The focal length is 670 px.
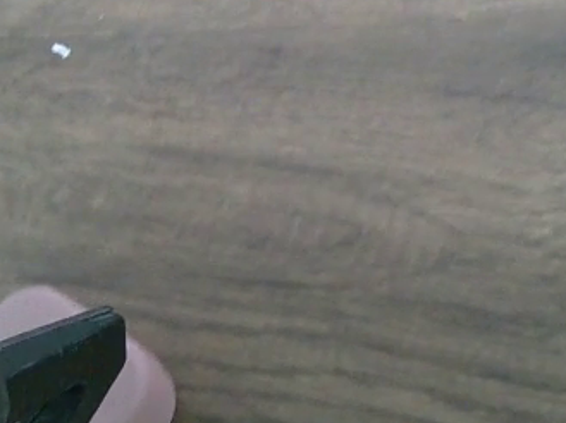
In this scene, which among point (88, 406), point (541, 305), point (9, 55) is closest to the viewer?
point (88, 406)

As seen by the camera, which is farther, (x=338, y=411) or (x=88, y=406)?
(x=338, y=411)

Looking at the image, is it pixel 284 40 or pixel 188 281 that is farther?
pixel 284 40

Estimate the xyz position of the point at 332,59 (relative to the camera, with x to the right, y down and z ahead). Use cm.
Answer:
(2.2, -6.7, 29.1)

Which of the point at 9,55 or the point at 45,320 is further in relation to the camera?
the point at 9,55

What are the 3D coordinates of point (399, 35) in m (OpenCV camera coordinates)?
(0.051, -0.077, 0.287)

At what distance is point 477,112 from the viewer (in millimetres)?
254

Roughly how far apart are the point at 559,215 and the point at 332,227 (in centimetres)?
7.8

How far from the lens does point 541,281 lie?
0.213 meters

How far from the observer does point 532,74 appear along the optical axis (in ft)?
0.843

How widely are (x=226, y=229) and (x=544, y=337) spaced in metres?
0.118

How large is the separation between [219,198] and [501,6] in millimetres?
146

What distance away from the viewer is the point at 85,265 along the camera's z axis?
0.878 feet

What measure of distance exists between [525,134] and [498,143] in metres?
0.011

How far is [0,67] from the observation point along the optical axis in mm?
356

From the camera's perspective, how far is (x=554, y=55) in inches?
10.17

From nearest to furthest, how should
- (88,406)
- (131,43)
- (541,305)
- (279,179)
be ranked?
1. (88,406)
2. (541,305)
3. (279,179)
4. (131,43)

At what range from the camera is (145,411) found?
0.664 ft

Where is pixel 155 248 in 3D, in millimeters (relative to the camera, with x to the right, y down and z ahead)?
(-49, 14, 263)

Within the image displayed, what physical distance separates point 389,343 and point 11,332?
0.399ft

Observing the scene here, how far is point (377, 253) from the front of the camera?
235mm

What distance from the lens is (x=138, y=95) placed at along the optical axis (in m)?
0.313
